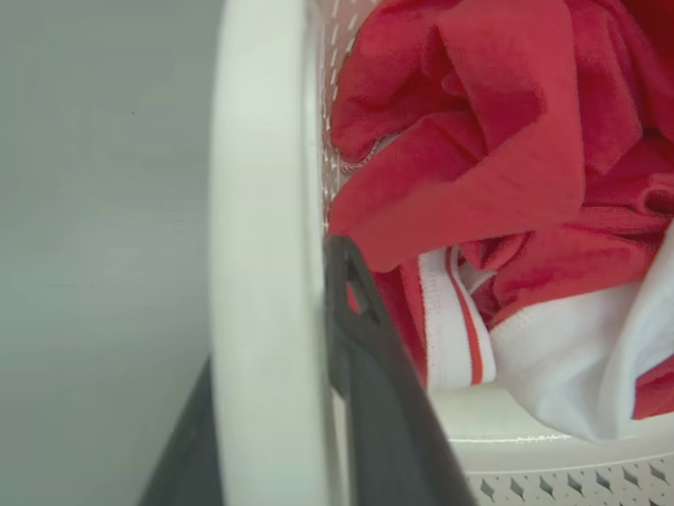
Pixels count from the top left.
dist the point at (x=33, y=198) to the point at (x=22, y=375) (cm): 13.1
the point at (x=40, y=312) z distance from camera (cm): 34.7
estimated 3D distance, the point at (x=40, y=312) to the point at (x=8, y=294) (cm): 2.6
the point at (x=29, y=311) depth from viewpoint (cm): 34.5
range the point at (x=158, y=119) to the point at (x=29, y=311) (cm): 17.3
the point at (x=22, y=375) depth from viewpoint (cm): 34.4
